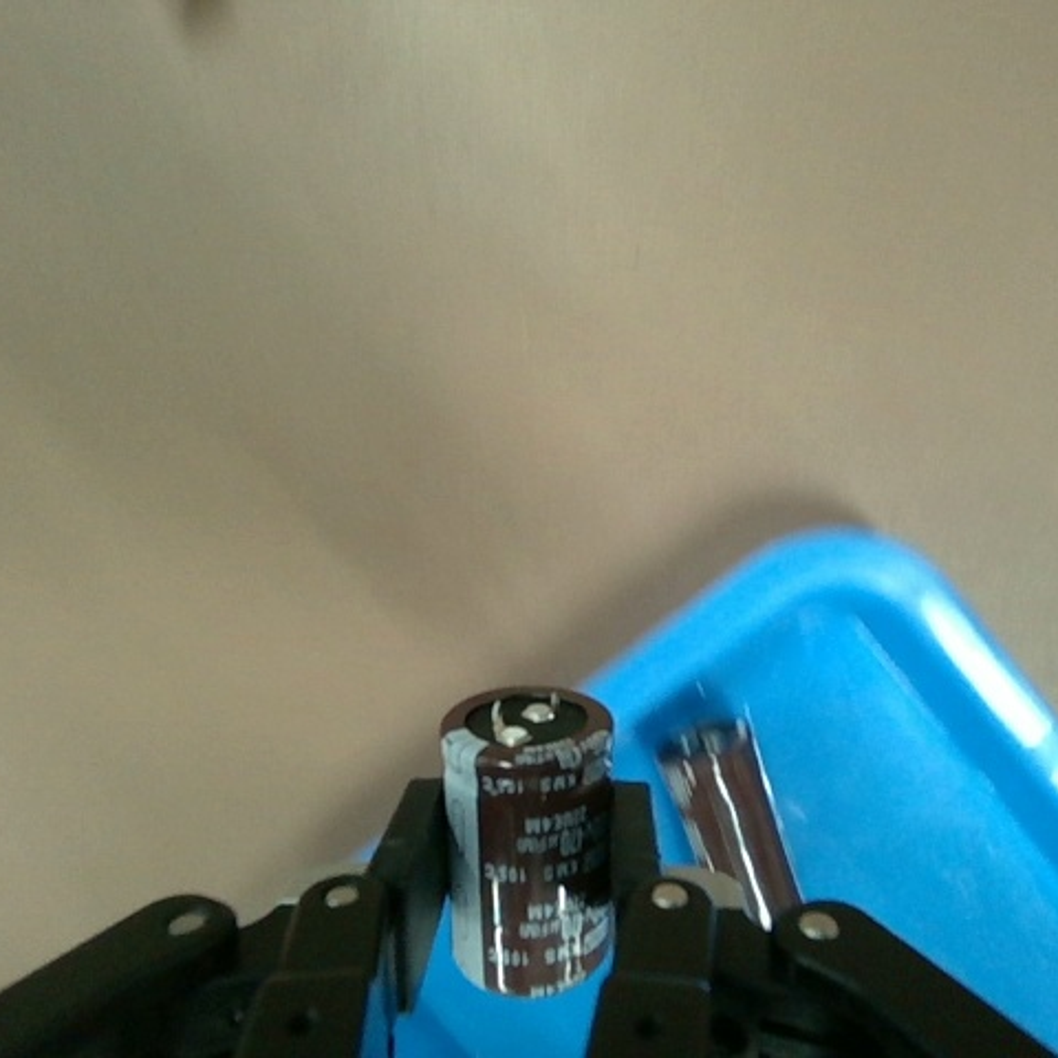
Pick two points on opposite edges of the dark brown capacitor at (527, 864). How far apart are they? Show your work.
Physical size ≈ 5.2 cm
Edges: (526, 688), (529, 997)
Size in pixels = √((529 − 526)² + (997 − 688)²) = 309 px
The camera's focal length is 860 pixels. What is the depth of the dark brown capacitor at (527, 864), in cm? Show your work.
Depth = focal length × physical size / size in pixels = 860 × 5.2 / 309 = 14.5 cm
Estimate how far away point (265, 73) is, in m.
0.255
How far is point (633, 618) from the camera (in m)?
0.264
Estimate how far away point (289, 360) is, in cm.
26.6
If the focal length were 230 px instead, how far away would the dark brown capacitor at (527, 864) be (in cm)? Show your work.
Depth = focal length × physical size / size in pixels = 230 × 5.2 / 309 = 3.9 cm
